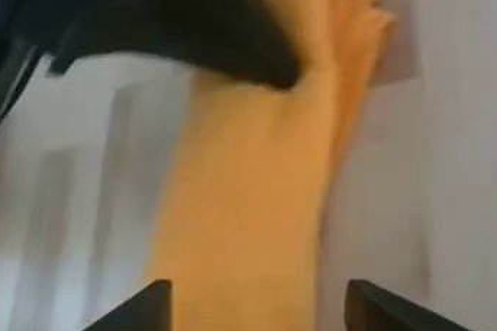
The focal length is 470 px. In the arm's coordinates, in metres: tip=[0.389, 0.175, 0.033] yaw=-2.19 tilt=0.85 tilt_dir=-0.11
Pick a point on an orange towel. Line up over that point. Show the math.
Orange towel: pixel (265, 138)
Spot straight below the gripper: (311, 318)
Error right in the image ≈ -0.009 m
Error up in the image ≈ 0.057 m
Image right, in the arm's axes = (cos(yaw), sin(yaw)) = (cos(-2.19), sin(-2.19)) = (-0.580, -0.814)
Image up, in the arm's axes = (-sin(yaw), cos(yaw)) = (0.814, -0.580)
Move = error right * image right + error up * image up = -0.009 * (-0.580, -0.814) + 0.057 * (0.814, -0.580) = (0.052, -0.026) m
Target = tip + move = (0.389, 0.175) + (0.052, -0.026) = (0.441, 0.149) m
Distance to move = sqrt(0.052^2 + (-0.026)^2) = 0.058 m
Lined up before moving (within 0.02 m)? 0.058 >= 0.02, so no
